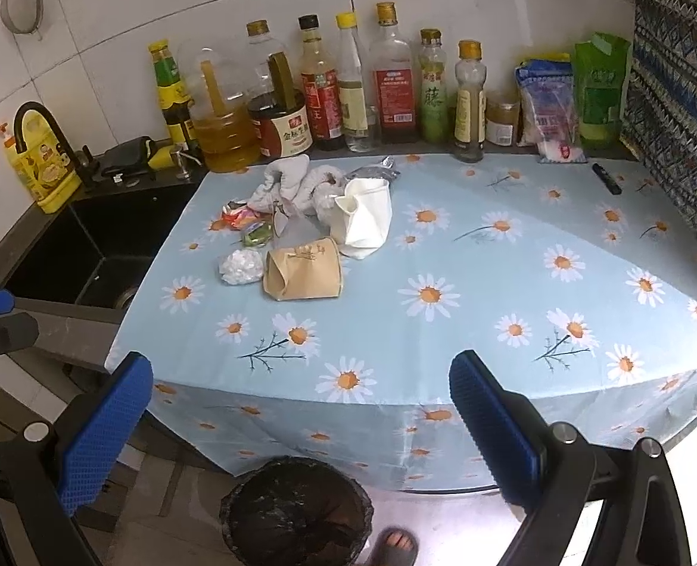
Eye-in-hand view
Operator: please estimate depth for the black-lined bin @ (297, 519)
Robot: 63.7cm
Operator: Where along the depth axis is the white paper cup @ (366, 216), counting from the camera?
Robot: 41.0cm
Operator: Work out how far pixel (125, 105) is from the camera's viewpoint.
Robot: 63.3cm
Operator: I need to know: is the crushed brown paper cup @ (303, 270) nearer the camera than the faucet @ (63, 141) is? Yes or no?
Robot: yes
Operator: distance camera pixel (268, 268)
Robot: 40.7cm
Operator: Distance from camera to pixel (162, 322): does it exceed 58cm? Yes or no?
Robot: no
